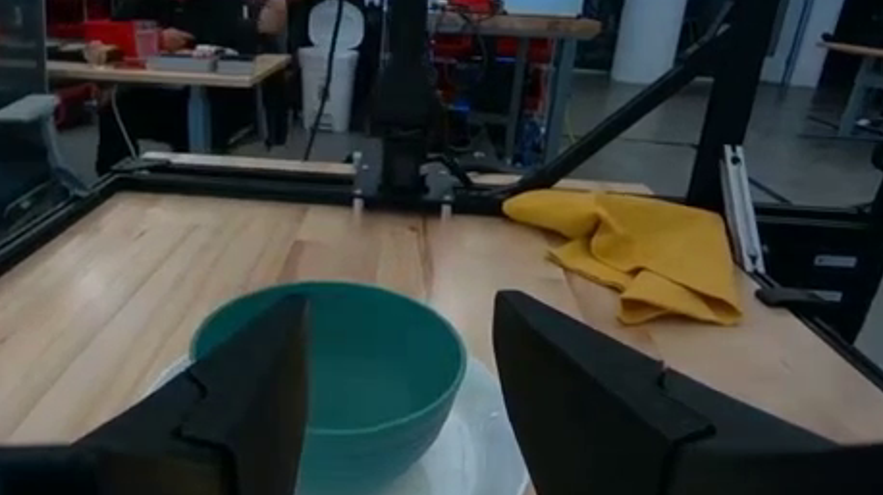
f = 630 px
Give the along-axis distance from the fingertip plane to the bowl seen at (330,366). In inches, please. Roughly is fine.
Around 10 in
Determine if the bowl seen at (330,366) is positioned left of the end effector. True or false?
True
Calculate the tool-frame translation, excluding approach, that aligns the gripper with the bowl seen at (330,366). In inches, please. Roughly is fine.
1 in left, 7 in down
